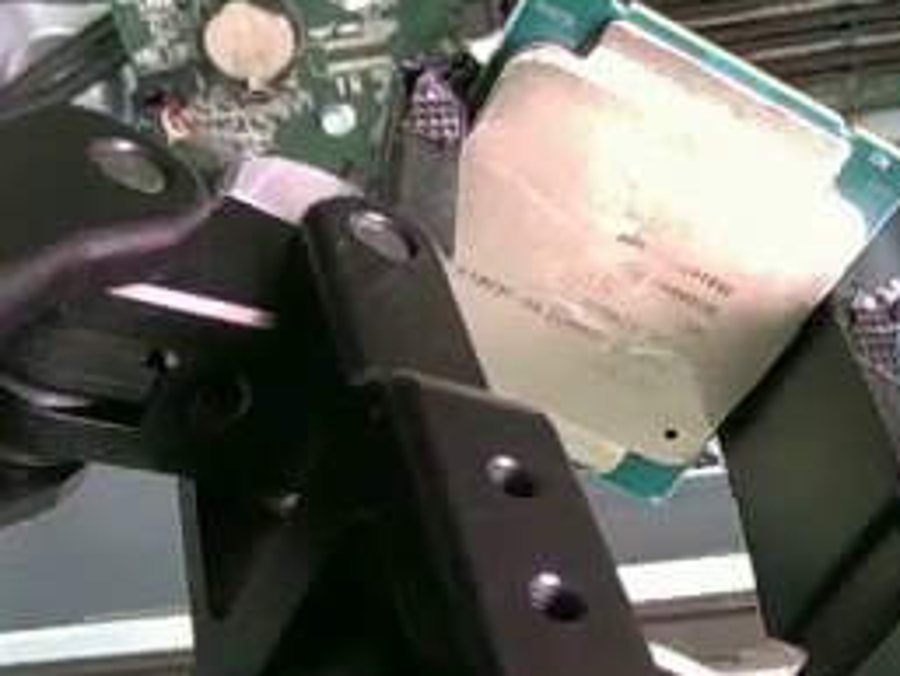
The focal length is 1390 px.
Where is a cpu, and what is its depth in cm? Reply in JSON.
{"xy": [646, 239], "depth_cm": 14.7}
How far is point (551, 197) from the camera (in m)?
0.14
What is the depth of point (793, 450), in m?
0.15
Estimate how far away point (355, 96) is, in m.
0.32
